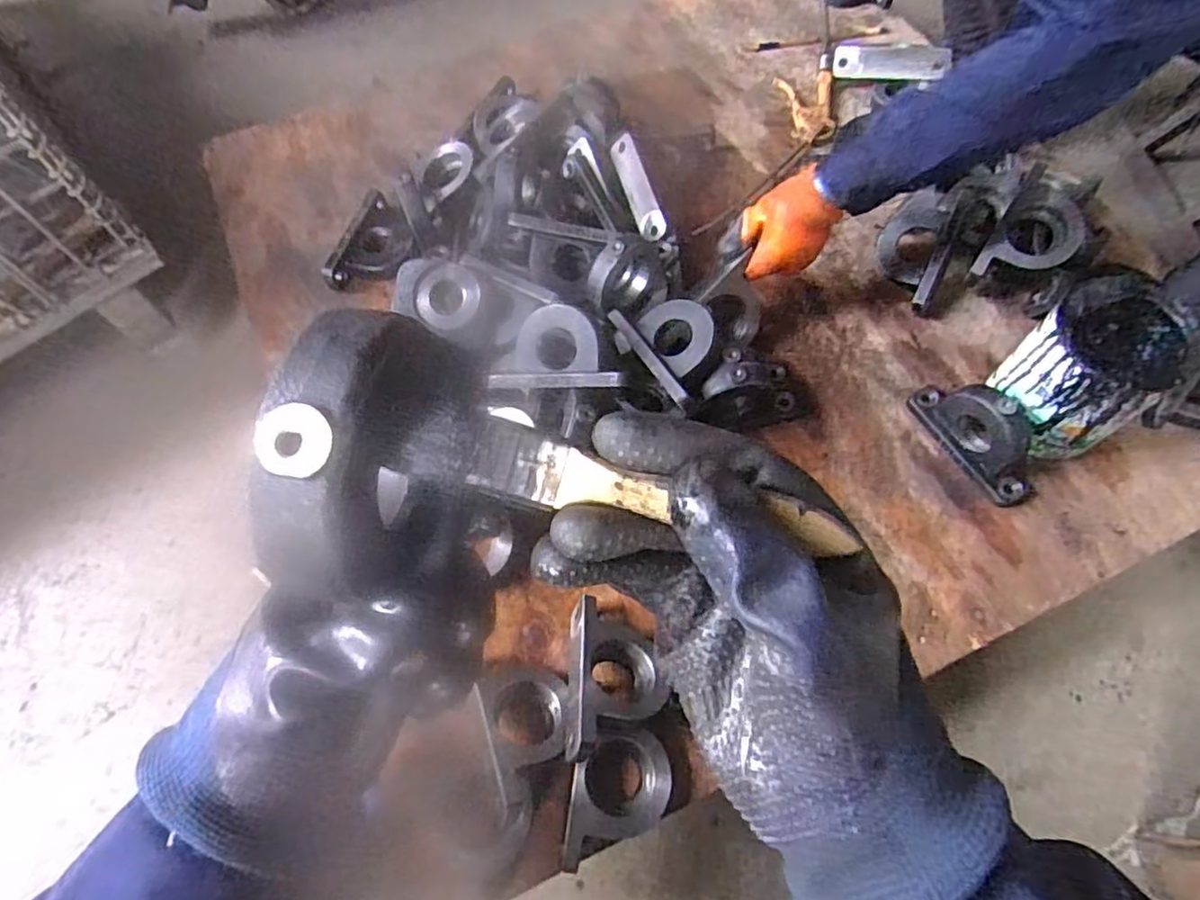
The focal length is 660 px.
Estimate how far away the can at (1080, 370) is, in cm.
67.5
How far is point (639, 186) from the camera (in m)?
0.827
